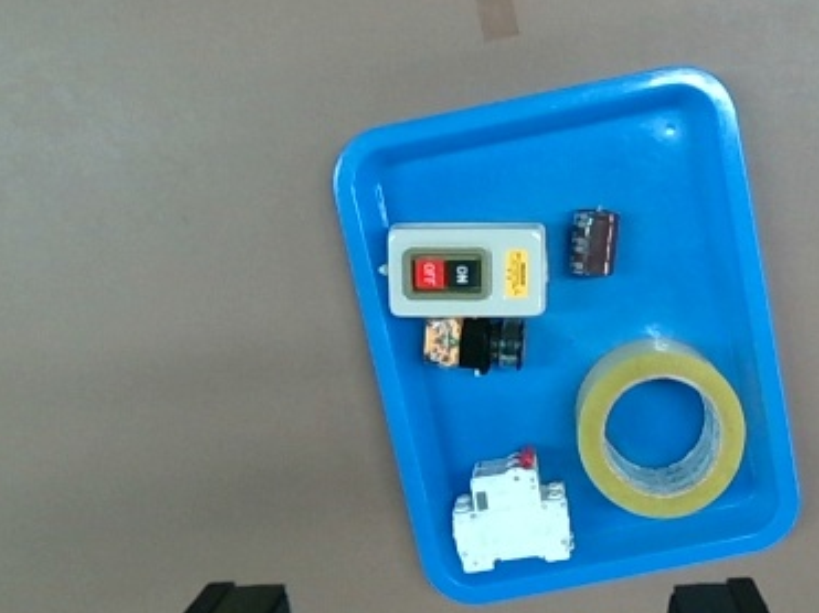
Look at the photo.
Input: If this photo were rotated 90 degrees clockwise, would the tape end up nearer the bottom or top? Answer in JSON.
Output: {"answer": "bottom"}
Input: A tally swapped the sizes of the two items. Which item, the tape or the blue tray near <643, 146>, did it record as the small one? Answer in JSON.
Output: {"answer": "the blue tray"}
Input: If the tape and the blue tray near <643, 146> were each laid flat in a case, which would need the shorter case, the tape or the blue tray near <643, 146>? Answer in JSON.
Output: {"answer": "the tape"}
